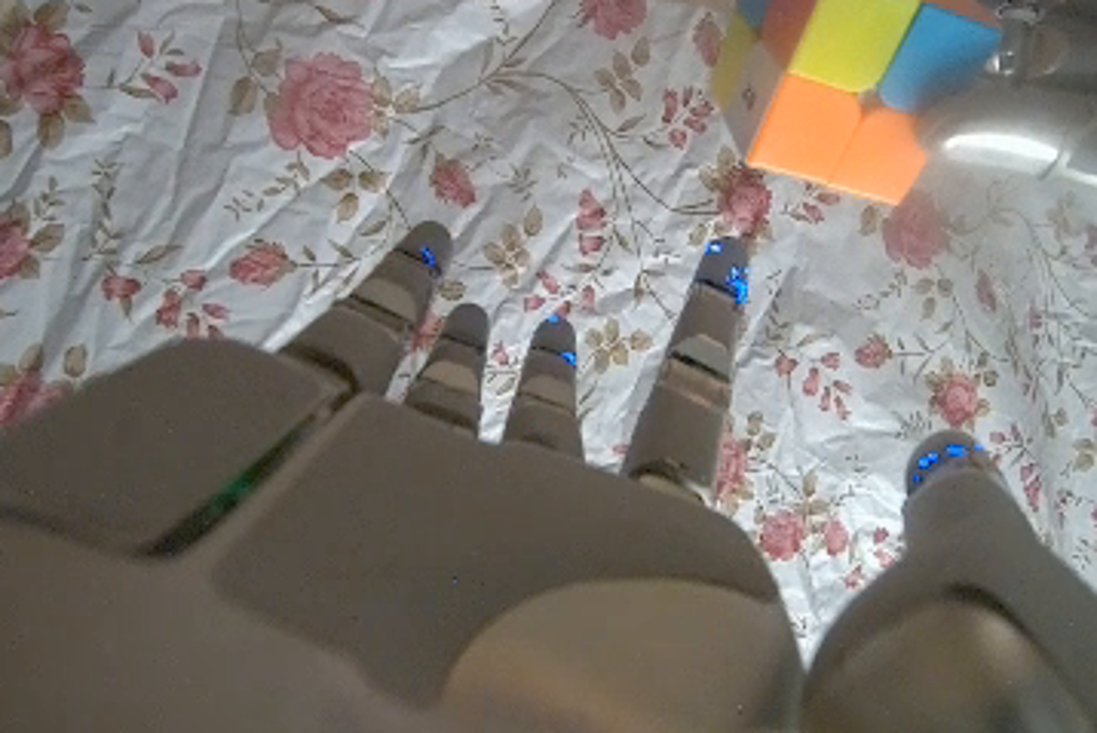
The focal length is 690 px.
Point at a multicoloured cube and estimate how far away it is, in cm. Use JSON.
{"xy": [862, 35], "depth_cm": 16.3}
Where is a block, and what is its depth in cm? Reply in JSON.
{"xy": [884, 164], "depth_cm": 18.1}
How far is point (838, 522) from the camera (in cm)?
70.5
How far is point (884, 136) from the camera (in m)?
0.177
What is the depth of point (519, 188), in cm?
60.3
